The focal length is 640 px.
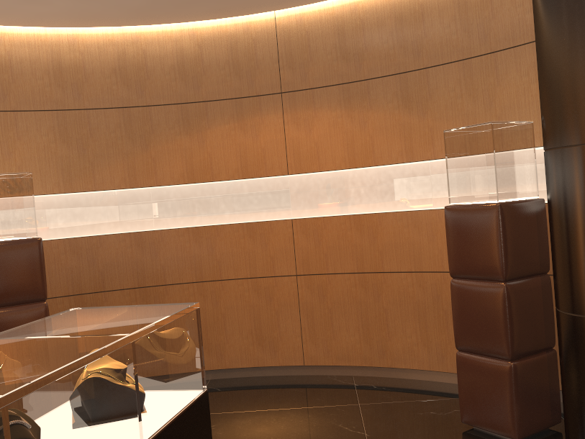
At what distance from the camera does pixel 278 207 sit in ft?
19.2

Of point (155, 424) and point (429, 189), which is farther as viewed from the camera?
point (429, 189)

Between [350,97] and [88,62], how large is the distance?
7.86ft

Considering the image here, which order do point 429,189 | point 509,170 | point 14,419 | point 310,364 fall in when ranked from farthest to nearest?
1. point 310,364
2. point 429,189
3. point 509,170
4. point 14,419

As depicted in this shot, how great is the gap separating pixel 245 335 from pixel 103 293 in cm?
135

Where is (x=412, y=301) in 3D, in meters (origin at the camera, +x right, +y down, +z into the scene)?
(1.01, 0.69, 5.42)

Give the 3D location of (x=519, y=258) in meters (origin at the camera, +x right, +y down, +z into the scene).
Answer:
(1.40, 0.24, 3.98)

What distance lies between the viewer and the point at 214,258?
5.92 m

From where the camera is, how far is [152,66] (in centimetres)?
584

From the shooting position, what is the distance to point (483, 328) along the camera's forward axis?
13.4ft

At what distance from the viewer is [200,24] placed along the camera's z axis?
5.85 m

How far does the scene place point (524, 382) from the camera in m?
3.99

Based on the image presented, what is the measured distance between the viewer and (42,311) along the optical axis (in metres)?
4.79

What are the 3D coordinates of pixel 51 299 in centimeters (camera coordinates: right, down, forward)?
(-214, 71, 562)

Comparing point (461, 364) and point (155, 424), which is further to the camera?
point (461, 364)

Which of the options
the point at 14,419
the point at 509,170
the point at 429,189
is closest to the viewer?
the point at 14,419

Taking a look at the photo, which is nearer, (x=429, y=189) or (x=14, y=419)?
(x=14, y=419)

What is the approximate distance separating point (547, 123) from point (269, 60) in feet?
10.1

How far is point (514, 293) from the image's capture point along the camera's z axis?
3.96 metres

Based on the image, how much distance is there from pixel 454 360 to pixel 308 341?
1.31m

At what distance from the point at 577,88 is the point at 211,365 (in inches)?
160

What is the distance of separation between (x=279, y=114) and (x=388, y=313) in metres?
2.01

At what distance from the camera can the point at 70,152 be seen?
568cm
